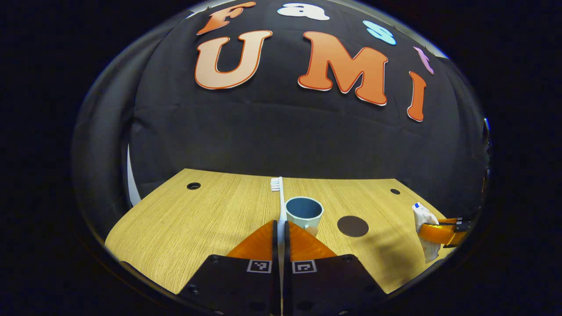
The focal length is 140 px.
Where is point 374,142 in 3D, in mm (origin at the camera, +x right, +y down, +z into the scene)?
(416, -89, 511)

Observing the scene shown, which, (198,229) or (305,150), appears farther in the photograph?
(305,150)

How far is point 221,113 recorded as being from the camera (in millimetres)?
472

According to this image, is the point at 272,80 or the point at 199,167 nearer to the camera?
the point at 272,80

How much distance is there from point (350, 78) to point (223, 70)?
0.480m

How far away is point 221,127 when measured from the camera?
498 mm

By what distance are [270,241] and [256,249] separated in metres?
0.016

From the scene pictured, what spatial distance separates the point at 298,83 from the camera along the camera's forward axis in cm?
42.1

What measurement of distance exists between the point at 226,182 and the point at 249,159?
13.9 centimetres

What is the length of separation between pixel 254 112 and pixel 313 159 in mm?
314

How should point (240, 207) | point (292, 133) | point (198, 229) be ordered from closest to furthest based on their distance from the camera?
point (198, 229)
point (240, 207)
point (292, 133)

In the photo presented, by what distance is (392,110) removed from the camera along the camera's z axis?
436 mm

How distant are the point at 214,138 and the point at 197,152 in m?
0.122

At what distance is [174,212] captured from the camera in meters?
0.297

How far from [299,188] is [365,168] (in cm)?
34.0

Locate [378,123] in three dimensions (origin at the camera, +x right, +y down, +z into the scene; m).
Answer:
(0.416, -0.181, 0.469)

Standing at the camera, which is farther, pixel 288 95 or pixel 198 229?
pixel 288 95

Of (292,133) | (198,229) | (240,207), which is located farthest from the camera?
(292,133)

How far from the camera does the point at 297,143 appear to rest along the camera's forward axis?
1.733ft

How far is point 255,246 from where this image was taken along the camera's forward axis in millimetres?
84

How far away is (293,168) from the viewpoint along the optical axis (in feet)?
1.888

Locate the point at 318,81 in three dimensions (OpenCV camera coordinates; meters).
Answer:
(0.136, -0.321, 0.416)

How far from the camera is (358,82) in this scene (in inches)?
16.09
